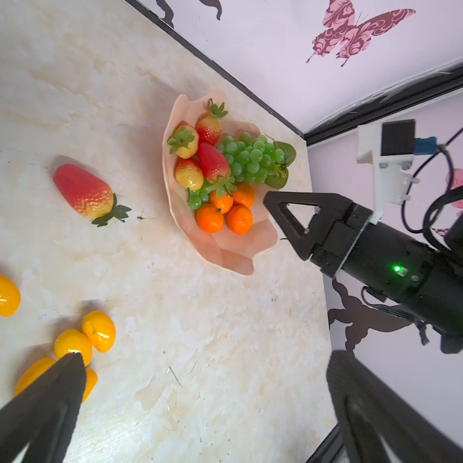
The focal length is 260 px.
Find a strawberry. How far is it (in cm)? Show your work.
Location: (209, 122)
Edge pixels: (205, 141), (216, 104)
Span in the image = sqrt((216 - 205)^2 + (141 - 104)^2) = 39 px
Real span ≈ 5.3 cm
Distance from the camera = focal length * real span / span in the image = 260 * 5.3 / 39 = 35.3 cm
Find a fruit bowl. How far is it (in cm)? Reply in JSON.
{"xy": [227, 249], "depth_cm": 39.0}
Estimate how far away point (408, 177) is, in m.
0.242
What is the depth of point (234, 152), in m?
0.395
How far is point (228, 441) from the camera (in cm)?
37.1
